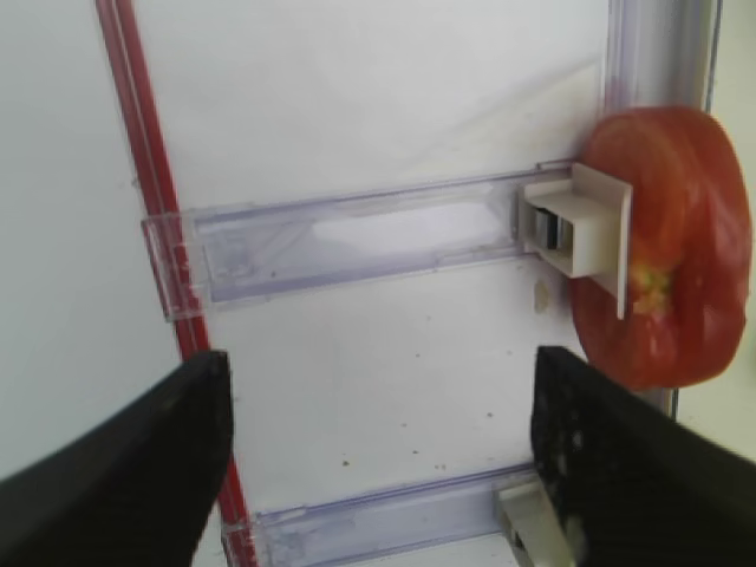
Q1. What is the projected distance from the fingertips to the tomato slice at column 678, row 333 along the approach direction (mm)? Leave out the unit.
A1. 54

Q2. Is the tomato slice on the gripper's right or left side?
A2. right

